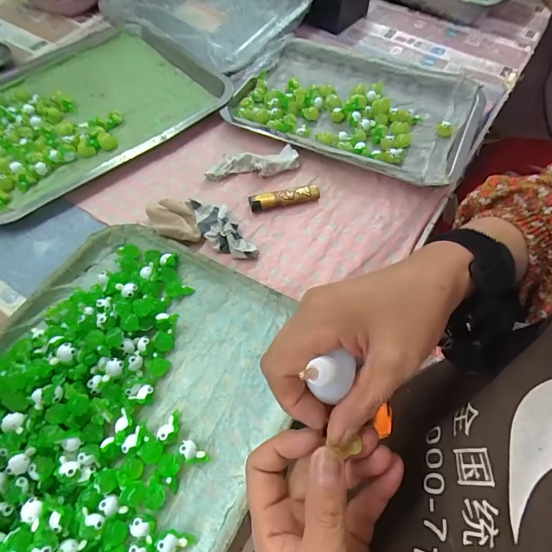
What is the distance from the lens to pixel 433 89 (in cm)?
50.4

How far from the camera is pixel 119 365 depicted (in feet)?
1.032

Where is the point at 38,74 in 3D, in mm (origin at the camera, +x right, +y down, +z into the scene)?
(-336, -286, 535)

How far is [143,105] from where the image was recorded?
1.688ft

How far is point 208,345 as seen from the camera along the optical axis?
1.125 feet

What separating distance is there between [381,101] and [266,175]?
0.187 metres

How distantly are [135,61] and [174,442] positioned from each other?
53.3cm

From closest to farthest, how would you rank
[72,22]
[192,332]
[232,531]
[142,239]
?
[232,531] < [192,332] < [142,239] < [72,22]

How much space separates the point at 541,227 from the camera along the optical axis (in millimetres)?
265

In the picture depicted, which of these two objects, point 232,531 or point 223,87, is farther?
point 223,87

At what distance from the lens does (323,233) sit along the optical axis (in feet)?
1.353

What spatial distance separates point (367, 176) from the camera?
0.455 metres

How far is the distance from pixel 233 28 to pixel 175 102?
0.162 meters

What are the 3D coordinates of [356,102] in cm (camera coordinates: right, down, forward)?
(10.3, -22.1, 48.0)

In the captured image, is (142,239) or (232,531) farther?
(142,239)

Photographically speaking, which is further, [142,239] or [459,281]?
[142,239]

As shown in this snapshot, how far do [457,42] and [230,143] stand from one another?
1.309 ft

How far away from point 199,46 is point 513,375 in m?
0.557

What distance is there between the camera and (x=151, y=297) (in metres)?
0.354

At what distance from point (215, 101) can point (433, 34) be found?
1.202 feet

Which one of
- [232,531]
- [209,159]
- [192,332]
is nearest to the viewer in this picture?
[232,531]

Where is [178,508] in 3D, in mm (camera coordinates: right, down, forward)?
(-72, 172, 278)

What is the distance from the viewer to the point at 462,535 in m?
0.222
